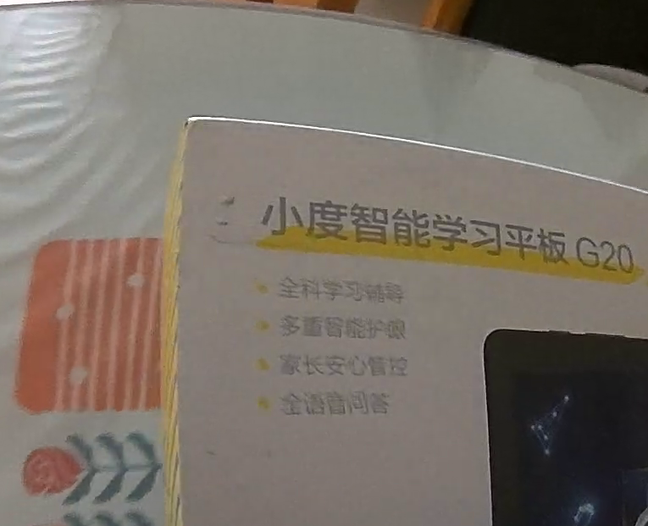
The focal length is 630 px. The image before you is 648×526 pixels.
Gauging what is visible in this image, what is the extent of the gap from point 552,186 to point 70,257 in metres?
0.27

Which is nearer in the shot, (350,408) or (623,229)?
(350,408)

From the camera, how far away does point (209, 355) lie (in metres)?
0.12

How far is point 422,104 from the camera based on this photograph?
465 millimetres

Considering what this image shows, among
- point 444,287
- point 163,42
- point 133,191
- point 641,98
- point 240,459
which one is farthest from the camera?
point 641,98

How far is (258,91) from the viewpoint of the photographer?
1.419 ft

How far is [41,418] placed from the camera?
0.28 meters

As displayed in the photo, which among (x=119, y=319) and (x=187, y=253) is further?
(x=119, y=319)

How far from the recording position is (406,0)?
5.070 feet

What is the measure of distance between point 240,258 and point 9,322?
23.2cm

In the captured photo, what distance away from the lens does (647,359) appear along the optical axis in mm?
151

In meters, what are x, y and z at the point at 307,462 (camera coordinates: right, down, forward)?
(-0.003, 0.039, 0.120)

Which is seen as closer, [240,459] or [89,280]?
[240,459]

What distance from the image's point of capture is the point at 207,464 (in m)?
0.12

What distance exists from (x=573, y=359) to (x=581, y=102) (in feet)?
1.49

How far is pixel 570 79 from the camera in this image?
1.787 ft

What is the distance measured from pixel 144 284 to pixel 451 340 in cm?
23.5

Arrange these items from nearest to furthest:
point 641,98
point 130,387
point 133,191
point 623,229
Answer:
point 623,229
point 130,387
point 133,191
point 641,98

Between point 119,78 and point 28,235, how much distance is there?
13.8 centimetres

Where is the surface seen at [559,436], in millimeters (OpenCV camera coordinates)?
(55, 39, 136)

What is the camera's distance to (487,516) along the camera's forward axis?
0.410ft

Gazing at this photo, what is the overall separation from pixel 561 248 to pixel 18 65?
0.40 meters

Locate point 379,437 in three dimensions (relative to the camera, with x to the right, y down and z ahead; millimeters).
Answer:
(11, 35, 125)
